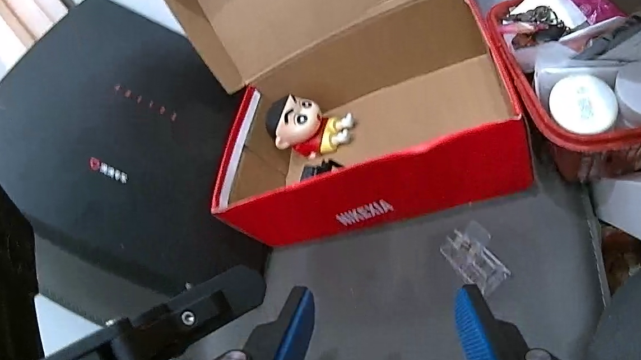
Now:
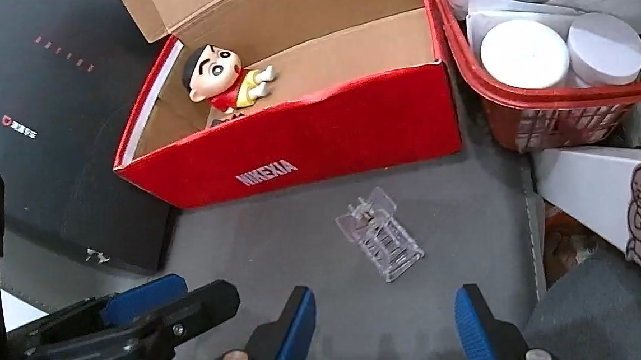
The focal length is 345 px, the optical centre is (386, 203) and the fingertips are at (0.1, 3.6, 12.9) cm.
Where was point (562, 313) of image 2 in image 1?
[623, 316]
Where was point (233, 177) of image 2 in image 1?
[331, 217]
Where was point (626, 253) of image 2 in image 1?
out of view
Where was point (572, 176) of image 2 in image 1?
[625, 201]
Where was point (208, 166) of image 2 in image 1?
[305, 208]
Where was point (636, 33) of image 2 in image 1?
out of view
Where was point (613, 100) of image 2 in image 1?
out of view
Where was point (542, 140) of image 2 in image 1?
[599, 170]
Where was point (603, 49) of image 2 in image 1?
out of view
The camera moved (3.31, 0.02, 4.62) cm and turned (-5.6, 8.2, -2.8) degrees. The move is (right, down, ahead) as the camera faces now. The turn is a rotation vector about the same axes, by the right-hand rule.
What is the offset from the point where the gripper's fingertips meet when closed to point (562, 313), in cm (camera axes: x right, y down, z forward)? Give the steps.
Match in image 1: (623, 316)
Lens distortion: too large to triangulate
Depth ≈ 14.8 cm
Right of the camera ≈ 8.7 cm
Down from the camera ≈ 5.4 cm
Offset = (right, down, depth) − fingertips = (8.7, 5.4, 14.8) − (0.1, 3.6, 12.9) = (8.6, 1.8, 1.9) cm
Between the fingers? no
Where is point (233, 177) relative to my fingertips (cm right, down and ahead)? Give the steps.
Match in image 1: (331, 217)
Lens distortion: too large to triangulate
Depth ≈ 28.1 cm
Right of the camera ≈ -13.5 cm
Down from the camera ≈ -2.3 cm
Offset = (right, down, depth) − fingertips = (-13.5, -2.3, 28.1) − (0.1, 3.6, 12.9) = (-13.6, -5.9, 15.2) cm
Between the fingers? no
